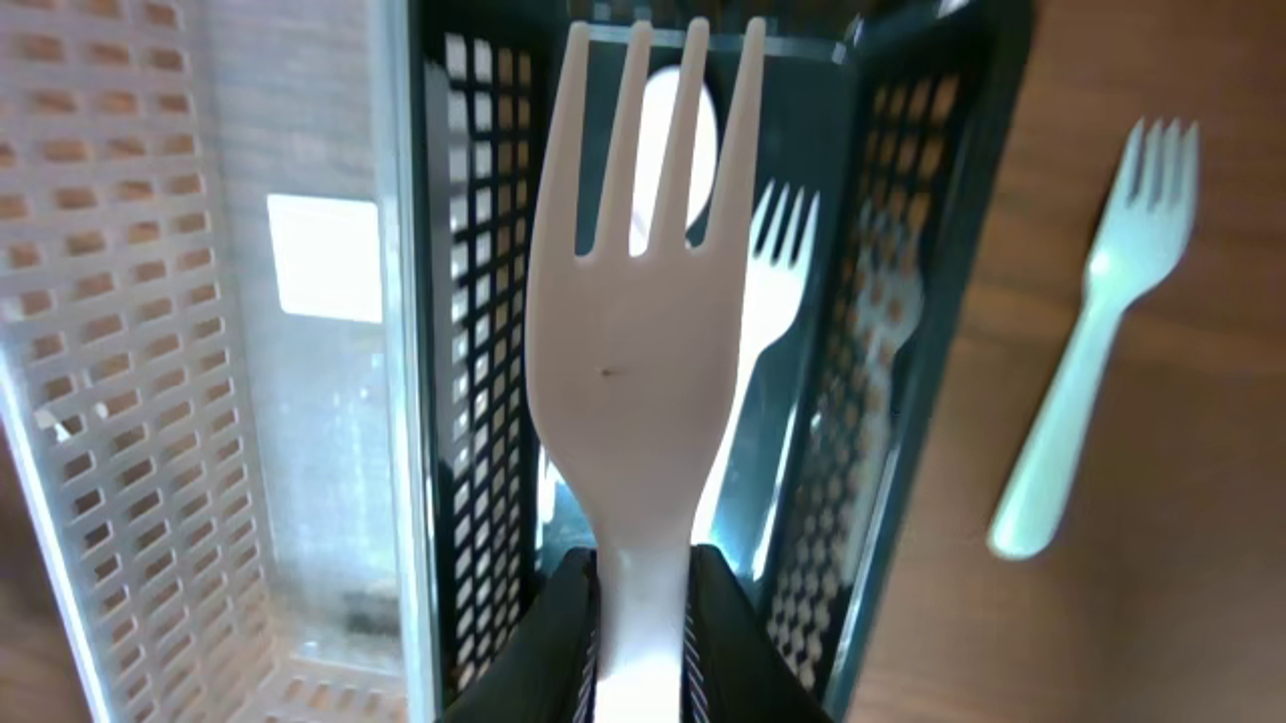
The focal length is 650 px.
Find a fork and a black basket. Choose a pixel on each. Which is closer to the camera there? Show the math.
Fork: at (1146, 229), depth ~ 20.2 cm
Black basket: at (891, 93), depth ~ 17.9 cm
Comparison: 17.9 < 20.2
Answer: black basket
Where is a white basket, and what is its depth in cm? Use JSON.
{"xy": [171, 499], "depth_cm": 23.9}
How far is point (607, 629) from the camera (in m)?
0.087
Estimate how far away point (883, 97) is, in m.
0.184
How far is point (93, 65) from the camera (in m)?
0.183
